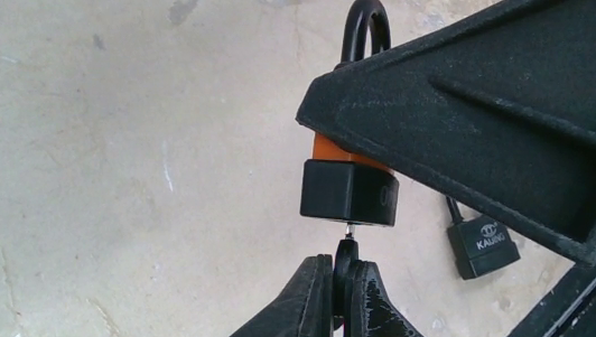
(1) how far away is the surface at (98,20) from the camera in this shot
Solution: 36.6 centimeters
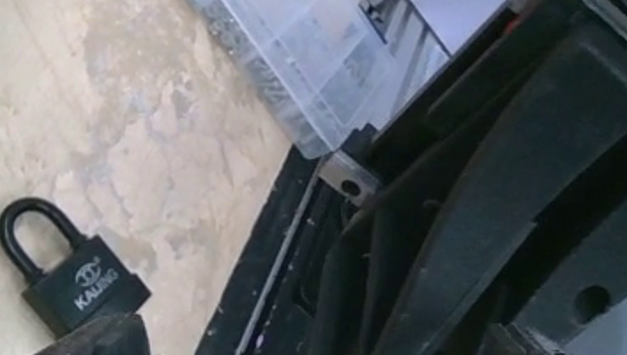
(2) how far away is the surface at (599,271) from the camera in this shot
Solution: 15.9 centimeters
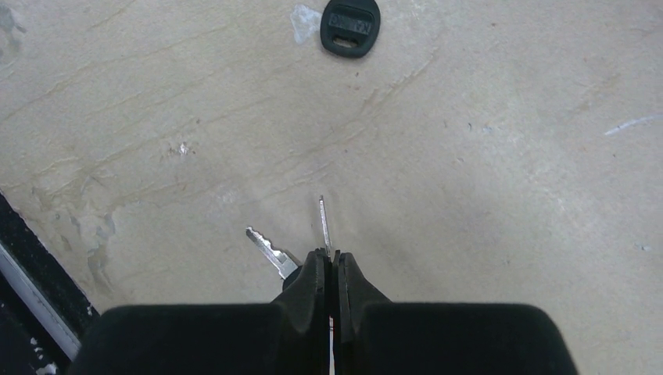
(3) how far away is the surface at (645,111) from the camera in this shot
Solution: 15.2 centimeters
